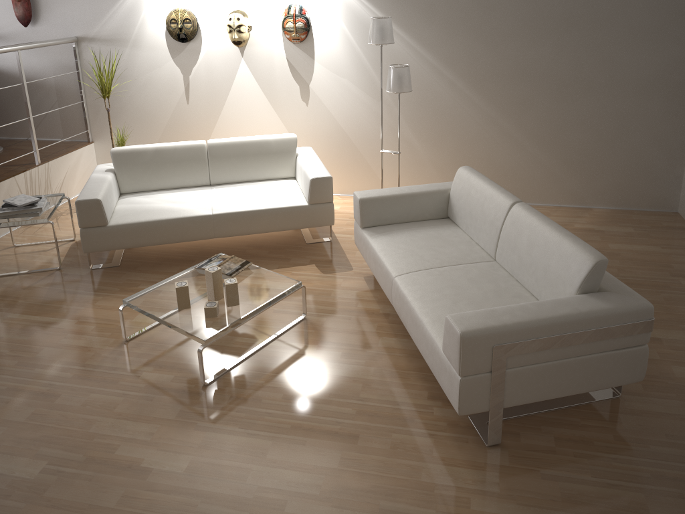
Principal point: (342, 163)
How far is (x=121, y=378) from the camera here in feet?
9.88

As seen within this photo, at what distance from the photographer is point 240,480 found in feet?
7.78

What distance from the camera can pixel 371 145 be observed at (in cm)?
535

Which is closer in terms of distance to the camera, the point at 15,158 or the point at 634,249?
the point at 634,249

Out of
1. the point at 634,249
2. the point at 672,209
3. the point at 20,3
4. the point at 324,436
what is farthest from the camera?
the point at 20,3

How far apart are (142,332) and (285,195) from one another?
4.79 ft

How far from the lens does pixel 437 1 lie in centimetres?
487

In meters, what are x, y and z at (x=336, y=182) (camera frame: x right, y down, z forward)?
(-0.06, 0.18, 5.53)

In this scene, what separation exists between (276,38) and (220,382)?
3.19 metres

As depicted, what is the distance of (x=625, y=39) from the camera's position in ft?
15.3

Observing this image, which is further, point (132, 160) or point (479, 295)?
point (132, 160)

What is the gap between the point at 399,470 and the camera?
240 cm

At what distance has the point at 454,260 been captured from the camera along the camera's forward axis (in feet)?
10.9

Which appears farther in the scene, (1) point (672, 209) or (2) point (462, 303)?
(1) point (672, 209)

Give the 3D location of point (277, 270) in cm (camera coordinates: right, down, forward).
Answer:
(-45, 75, 411)

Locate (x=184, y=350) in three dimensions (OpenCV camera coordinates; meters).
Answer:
(-0.87, 1.03, 3.23)

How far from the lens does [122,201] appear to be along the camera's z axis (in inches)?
174

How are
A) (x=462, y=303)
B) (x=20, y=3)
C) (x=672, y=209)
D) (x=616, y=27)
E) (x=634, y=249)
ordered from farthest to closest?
(x=20, y=3) > (x=672, y=209) > (x=616, y=27) > (x=634, y=249) > (x=462, y=303)

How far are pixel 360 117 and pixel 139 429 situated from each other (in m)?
3.28

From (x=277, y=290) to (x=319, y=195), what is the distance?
1078 mm

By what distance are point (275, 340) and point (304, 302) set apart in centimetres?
30

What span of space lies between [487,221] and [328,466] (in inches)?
63.6

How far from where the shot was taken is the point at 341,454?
2.49 meters
